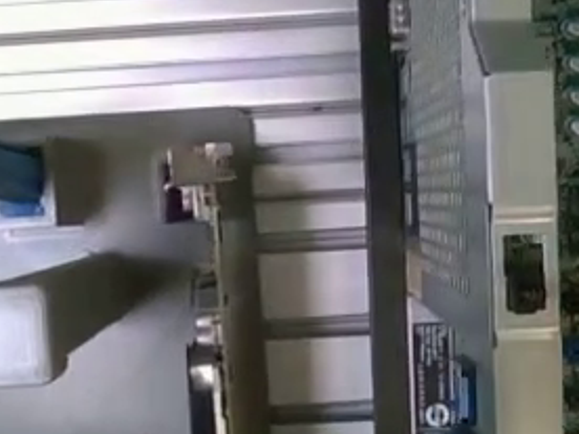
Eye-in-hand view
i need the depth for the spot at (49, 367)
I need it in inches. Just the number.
9.1
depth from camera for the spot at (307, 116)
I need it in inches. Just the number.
14.8
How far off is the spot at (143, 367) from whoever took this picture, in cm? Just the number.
36.6
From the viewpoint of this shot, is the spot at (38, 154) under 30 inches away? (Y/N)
Y.
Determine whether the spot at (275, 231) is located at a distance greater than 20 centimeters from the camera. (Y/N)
Y.
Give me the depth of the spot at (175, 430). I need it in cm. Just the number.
36.6
